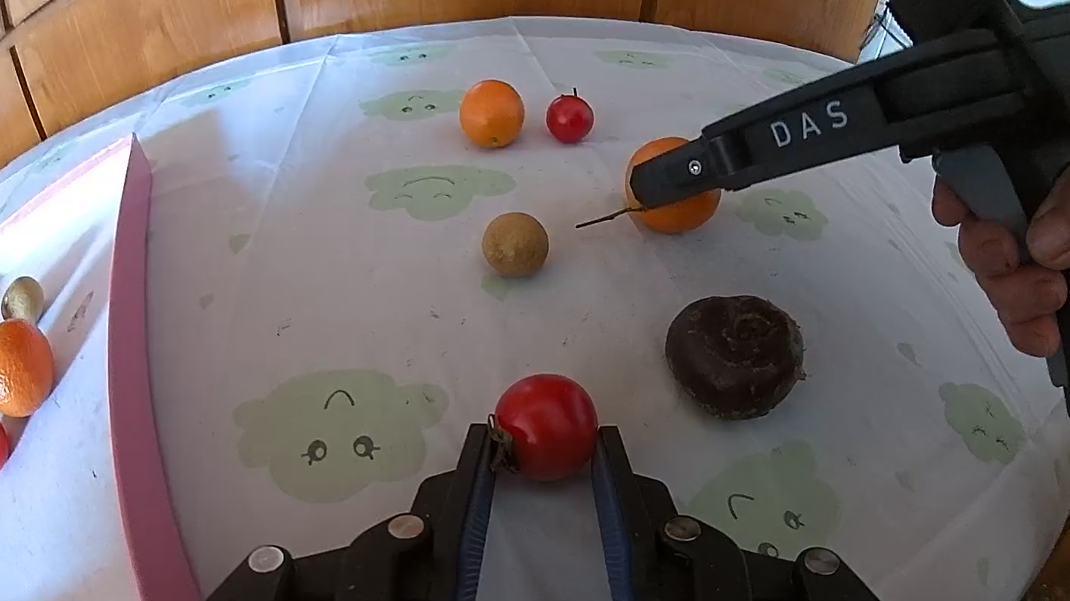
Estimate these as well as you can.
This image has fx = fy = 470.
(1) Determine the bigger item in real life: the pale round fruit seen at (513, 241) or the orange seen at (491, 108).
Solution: The orange
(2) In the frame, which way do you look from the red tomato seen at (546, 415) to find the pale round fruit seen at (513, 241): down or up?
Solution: Up
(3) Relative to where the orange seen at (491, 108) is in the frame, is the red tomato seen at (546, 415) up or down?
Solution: Down
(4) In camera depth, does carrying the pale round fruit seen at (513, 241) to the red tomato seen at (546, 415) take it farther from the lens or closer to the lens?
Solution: Closer
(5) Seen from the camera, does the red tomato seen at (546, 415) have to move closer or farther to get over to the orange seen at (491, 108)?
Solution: Farther
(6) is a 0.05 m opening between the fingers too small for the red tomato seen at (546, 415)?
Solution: No
